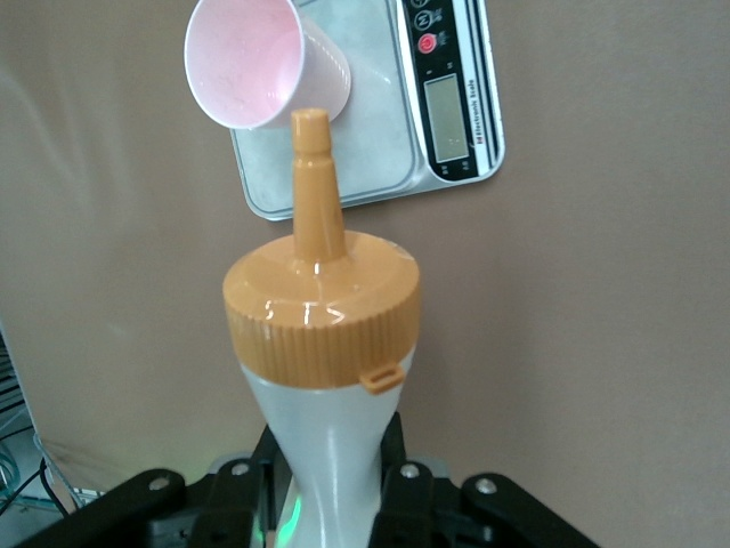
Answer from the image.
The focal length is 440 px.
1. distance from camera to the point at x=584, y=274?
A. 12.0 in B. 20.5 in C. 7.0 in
A.
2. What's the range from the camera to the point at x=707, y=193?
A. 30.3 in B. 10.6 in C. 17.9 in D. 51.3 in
B.
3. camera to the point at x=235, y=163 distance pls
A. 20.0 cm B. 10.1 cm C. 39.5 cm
C.
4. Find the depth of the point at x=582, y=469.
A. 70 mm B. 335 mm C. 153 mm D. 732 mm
B.
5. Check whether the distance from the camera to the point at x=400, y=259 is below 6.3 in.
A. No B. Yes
B.
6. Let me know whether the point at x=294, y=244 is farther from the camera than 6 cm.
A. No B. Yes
B.
